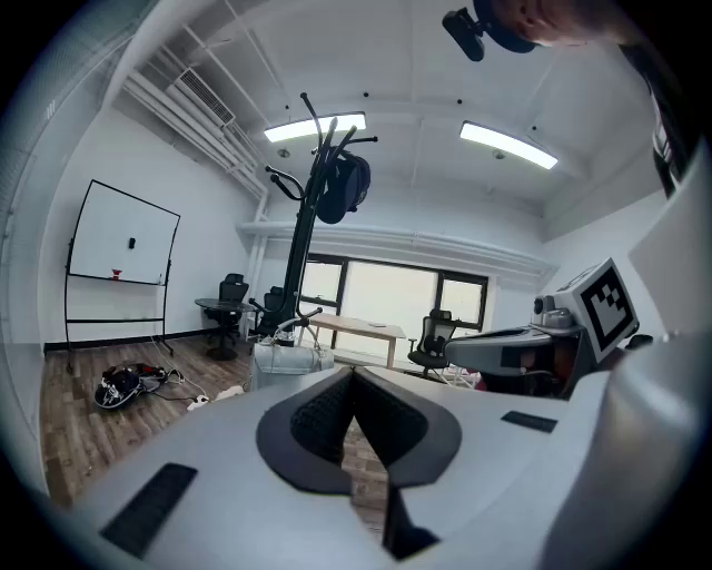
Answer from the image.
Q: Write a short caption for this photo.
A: Fisheye gripper view of a white office with a coat rack
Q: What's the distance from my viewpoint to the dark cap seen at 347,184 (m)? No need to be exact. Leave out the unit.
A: 0.4
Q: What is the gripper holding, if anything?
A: It doesn't appear to hold anything
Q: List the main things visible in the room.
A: Whiteboard, coat rack, chairs, tables, bag, windows, ceiling lights, black-and-white marker
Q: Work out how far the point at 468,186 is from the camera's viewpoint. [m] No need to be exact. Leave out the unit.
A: 2.5
